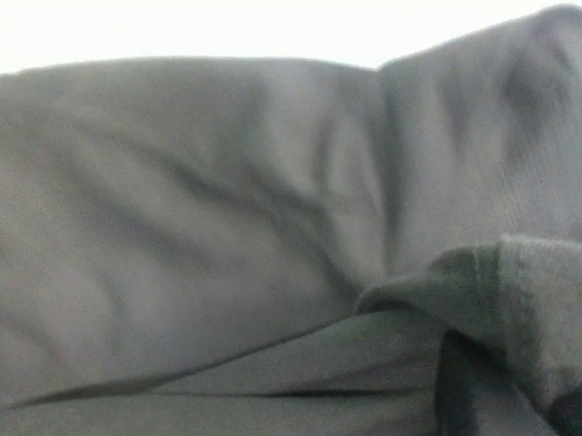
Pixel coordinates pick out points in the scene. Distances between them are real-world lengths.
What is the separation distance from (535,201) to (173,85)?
14.1 centimetres

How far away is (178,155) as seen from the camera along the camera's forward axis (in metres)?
0.213

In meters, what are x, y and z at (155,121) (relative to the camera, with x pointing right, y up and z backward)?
(-0.053, 0.038, -0.215)

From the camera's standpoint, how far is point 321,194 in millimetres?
204

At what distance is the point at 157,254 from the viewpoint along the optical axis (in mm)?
211

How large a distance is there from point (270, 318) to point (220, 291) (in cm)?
2.2

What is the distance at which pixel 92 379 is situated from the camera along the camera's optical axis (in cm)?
20.6

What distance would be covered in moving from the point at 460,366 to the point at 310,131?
0.417 ft

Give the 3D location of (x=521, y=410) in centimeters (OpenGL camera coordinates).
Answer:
(3.4, -2.9, -8.2)

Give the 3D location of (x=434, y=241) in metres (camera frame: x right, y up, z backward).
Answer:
(0.052, -0.009, -0.197)

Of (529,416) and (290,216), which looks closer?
(529,416)

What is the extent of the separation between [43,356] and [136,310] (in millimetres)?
38

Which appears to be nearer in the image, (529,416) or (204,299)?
(529,416)

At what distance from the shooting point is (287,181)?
0.671ft

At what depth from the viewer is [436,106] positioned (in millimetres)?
204

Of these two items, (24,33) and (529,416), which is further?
(24,33)

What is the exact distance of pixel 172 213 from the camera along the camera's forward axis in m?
0.211

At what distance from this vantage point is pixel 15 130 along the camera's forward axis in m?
0.219

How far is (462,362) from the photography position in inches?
3.81

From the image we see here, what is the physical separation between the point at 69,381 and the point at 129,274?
4.5 cm

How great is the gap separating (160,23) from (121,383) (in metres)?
0.137
